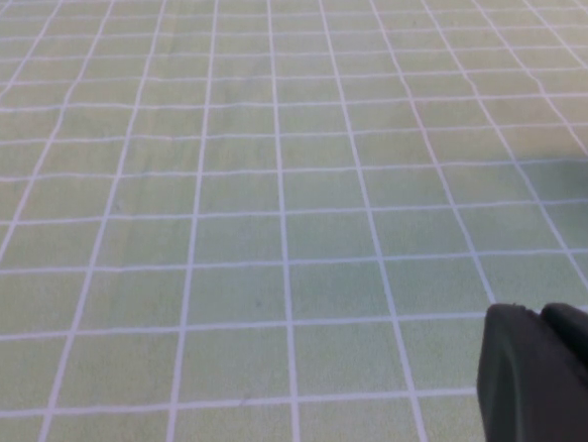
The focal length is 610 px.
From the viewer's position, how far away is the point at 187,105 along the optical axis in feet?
1.40

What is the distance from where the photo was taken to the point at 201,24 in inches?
21.02

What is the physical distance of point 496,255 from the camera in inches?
12.12

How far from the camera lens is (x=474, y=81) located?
44.8 centimetres

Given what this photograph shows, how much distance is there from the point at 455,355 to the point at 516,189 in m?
0.13

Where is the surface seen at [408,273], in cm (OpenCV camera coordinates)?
(5.7, 2.6, 30.0)

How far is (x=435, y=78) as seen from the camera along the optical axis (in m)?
0.45

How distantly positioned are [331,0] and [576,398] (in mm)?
545

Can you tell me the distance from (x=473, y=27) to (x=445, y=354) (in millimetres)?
351

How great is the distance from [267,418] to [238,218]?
124mm

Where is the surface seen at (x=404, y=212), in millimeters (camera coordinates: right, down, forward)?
(61, -5, 335)

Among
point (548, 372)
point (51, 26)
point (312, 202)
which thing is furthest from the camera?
point (51, 26)

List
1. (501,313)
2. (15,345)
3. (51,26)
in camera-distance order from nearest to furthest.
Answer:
(501,313)
(15,345)
(51,26)

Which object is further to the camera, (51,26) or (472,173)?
(51,26)

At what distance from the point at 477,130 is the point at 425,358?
19.1cm

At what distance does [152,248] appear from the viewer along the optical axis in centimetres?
31.6

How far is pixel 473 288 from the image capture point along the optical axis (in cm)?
29.2

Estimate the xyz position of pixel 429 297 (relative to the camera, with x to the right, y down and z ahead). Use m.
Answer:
(0.064, 0.036, 0.288)

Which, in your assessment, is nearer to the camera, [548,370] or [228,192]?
[548,370]

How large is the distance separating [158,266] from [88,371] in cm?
6.5

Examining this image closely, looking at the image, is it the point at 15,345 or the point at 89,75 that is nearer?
the point at 15,345

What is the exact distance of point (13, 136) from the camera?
397 millimetres

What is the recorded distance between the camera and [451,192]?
348 millimetres
